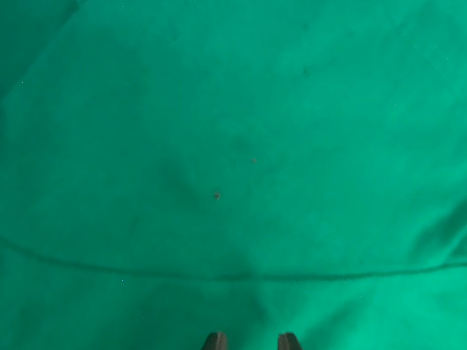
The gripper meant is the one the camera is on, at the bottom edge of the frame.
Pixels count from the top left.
- Say whether the green cloth at x=208, y=137 is left of the gripper.
A. No
B. Yes
- B. Yes
- Tell me the up/down offset of the green cloth at x=208, y=137 relative to the end effector's line of sight in the wrist image.
A. up by 5.6 centimeters
B. down by 5.6 centimeters
- A. up by 5.6 centimeters
- How far forward of the tool tip is the green cloth at x=208, y=137, along the tool axis?
A. 2.8 centimeters
B. 4.1 centimeters
- B. 4.1 centimeters
